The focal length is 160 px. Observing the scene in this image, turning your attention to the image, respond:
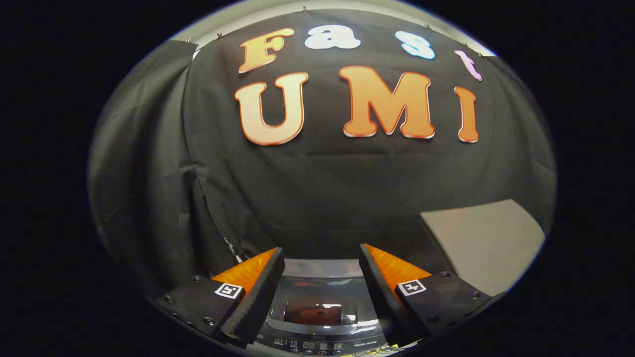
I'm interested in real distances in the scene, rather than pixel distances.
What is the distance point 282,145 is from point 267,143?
66 mm

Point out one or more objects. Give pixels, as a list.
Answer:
- pale panel [483, 243]
- washing machine [317, 322]

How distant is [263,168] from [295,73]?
47.3cm

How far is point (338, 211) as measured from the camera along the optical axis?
2.247 feet

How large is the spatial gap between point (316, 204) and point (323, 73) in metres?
0.608

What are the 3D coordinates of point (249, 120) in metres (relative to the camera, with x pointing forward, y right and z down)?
(0.576, -0.303, -0.305)

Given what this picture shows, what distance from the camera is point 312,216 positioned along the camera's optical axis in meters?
0.717

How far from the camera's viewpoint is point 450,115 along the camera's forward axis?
44.0cm

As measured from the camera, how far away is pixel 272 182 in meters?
0.684

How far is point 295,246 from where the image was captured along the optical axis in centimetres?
82.1

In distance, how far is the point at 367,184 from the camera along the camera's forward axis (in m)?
0.614

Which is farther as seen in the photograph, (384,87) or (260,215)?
(260,215)

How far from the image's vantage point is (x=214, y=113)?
0.574 m

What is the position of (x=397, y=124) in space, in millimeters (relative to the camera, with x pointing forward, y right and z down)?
(503, 270, -248)

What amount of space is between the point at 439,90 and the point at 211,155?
1.069m

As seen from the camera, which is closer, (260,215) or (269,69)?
(269,69)

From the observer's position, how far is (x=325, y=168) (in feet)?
2.021
